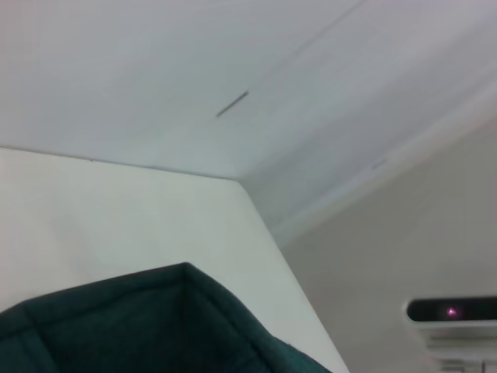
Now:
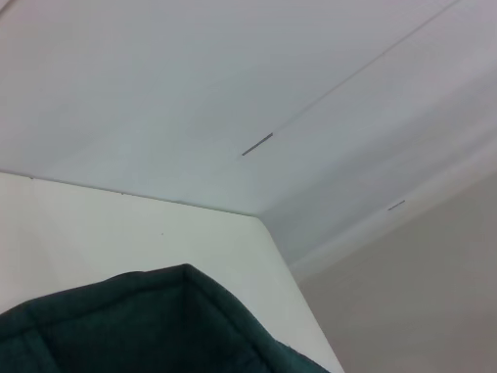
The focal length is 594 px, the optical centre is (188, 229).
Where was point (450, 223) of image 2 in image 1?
[434, 181]
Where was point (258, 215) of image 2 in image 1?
[238, 179]
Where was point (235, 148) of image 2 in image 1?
[209, 108]
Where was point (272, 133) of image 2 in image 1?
[248, 91]
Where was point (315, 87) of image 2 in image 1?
[291, 40]
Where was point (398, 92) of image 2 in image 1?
[379, 45]
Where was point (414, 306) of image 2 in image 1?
[398, 265]
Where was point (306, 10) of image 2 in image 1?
out of view
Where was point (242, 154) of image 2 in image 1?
[217, 114]
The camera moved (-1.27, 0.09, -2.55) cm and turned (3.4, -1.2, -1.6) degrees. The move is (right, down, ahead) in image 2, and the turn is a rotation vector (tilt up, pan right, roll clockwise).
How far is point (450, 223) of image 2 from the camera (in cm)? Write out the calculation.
In image 1: (434, 181)
Lens distortion: small
Without the rotation = (434, 181) rotated by (-3.4, 1.2, 1.6) degrees = (449, 223)
Shift in x = 449 - 450 = -1 px, too small to triangulate
Estimated depth: about 139.4 cm
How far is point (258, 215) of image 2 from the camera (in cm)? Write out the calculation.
In image 1: (238, 179)
Lens distortion: small
Without the rotation = (238, 179) rotated by (-3.4, 1.2, 1.6) degrees = (251, 216)
Shift in x = 251 - 258 = -7 px, too small to triangulate
Estimated depth: about 91.6 cm
